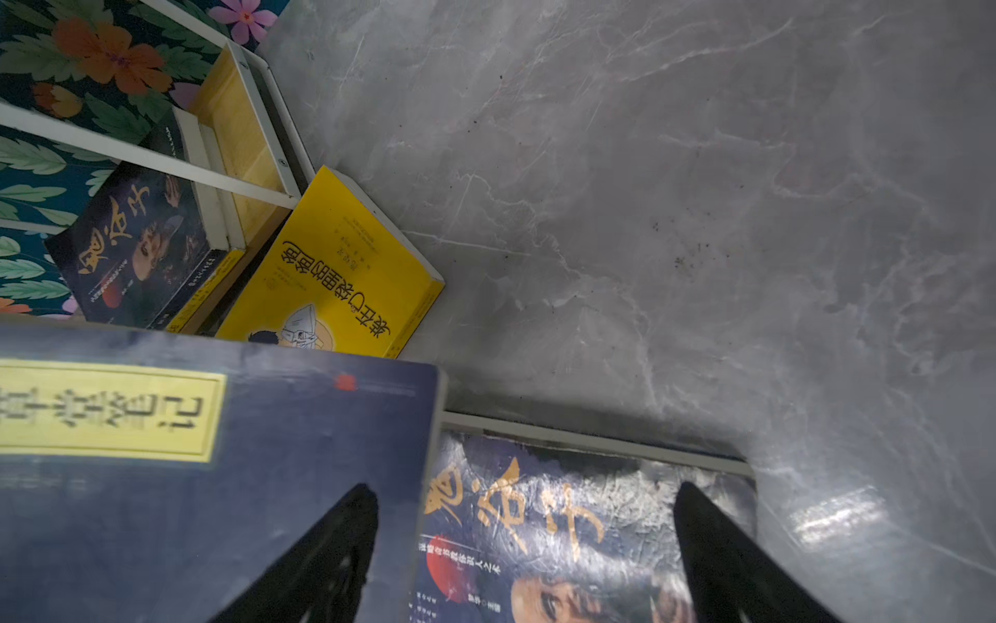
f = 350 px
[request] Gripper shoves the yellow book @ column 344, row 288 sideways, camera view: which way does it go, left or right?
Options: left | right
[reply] left
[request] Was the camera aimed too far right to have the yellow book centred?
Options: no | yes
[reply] yes
